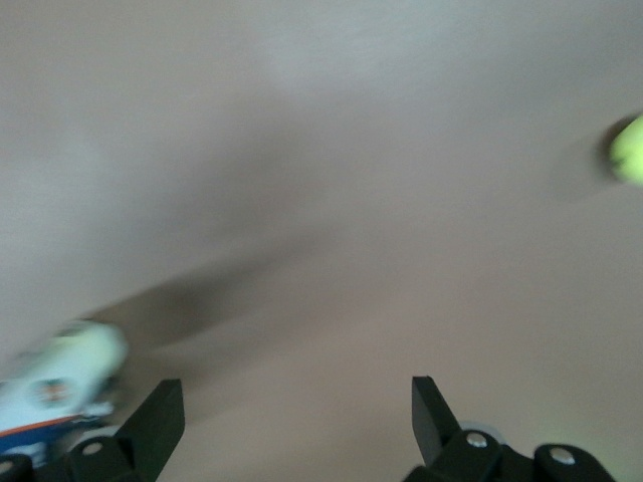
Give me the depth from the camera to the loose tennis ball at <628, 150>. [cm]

About 36.8 centimeters

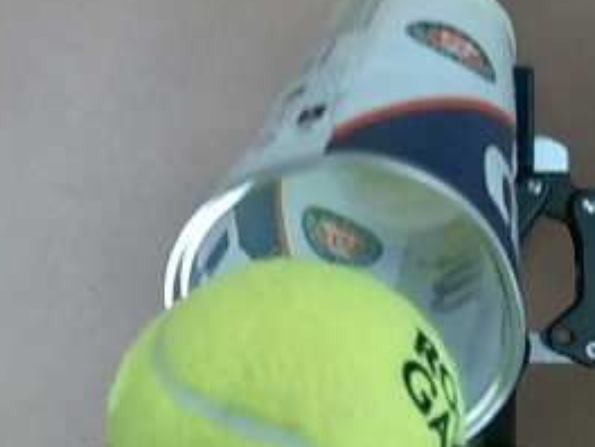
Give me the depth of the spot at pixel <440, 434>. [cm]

About 14.0 centimeters

